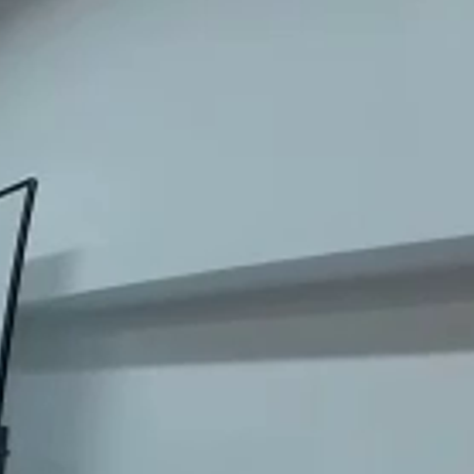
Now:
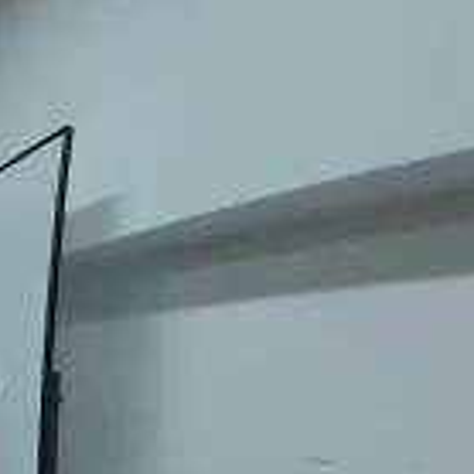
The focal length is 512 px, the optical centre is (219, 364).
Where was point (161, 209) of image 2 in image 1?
[122, 269]
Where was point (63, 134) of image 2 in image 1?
[26, 186]
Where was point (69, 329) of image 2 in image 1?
[20, 381]
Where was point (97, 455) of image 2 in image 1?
out of view
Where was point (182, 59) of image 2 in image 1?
[151, 123]
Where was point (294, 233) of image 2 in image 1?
[249, 303]
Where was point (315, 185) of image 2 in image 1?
[274, 263]
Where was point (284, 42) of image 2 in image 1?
[253, 120]
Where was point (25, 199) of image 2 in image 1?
out of view
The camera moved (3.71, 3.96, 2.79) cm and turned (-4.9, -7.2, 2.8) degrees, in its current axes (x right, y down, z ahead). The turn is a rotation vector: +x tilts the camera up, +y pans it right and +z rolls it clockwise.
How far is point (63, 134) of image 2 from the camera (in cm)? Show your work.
In image 1: (26, 186)
Lens distortion: too large to triangulate
Depth by eye: about 108.3 cm
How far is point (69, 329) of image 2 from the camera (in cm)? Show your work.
In image 1: (20, 381)
Lens distortion: too large to triangulate
Depth by eye: about 151.6 cm
